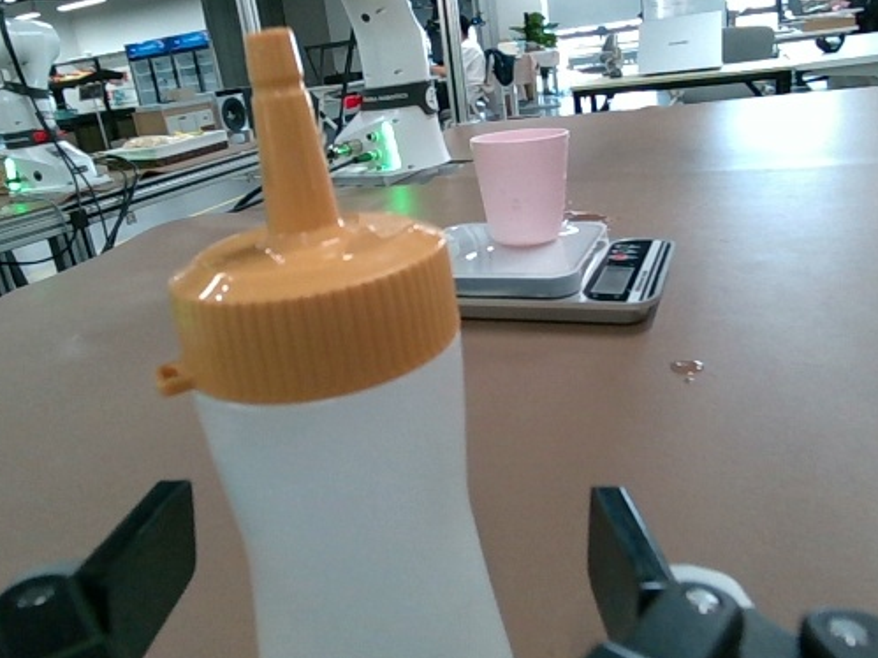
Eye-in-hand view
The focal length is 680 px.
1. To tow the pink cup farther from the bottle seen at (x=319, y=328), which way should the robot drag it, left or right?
right
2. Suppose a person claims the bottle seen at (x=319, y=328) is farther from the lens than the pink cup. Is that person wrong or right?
wrong
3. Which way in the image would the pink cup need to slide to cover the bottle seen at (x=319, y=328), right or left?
left
